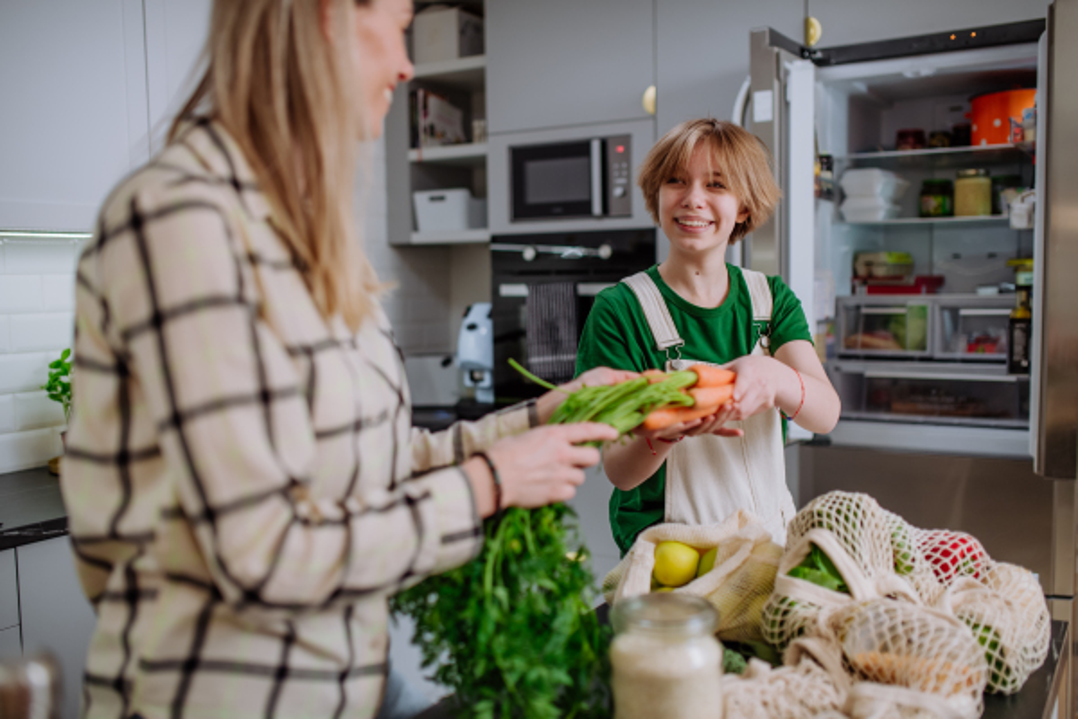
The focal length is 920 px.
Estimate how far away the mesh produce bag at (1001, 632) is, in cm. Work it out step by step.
Opposite edges: (954, 578), (1020, 689)
Actual span ≈ 14.8 cm
Span in pixels = √((1020 − 954)² + (689 − 578)²) = 129 px
Depth = focal length × actual span / span in pixels = 920 × 14.8 / 129 = 105.6 cm
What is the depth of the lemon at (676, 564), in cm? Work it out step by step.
Opposite edges: (654, 563), (698, 563)
Actual span ≈ 5.8 cm
Span in pixels = 698 − 654 = 44 px
Depth = focal length × actual span / span in pixels = 920 × 5.8 / 44 = 121.3 cm
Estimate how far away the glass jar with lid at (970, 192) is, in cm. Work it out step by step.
Opposite edges: (972, 168), (972, 215)
Actual span ≈ 14.3 cm
Span in pixels = 215 − 168 = 47 px
Depth = focal length × actual span / span in pixels = 920 × 14.3 / 47 = 279.9 cm
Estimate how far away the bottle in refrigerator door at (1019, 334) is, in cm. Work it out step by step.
Opposite edges: (1020, 285), (1018, 373)
Actual span ≈ 24.8 cm
Span in pixels = √((1020 − 1018)² + (373 − 285)²) = 88 px
Depth = focal length × actual span / span in pixels = 920 × 24.8 / 88 = 259.3 cm
